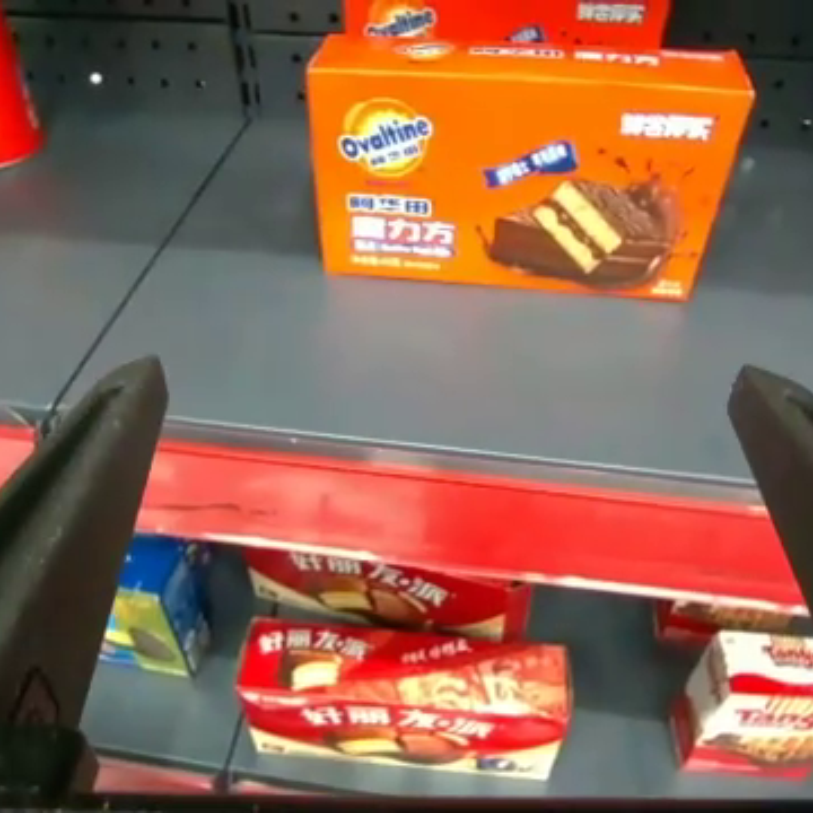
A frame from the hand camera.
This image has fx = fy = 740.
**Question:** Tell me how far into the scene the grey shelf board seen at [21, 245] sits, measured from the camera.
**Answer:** About 39.0 centimeters from the camera.

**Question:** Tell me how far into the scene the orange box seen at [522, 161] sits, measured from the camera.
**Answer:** About 33.2 centimeters from the camera.

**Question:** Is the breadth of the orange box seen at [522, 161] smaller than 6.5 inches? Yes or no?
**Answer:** yes

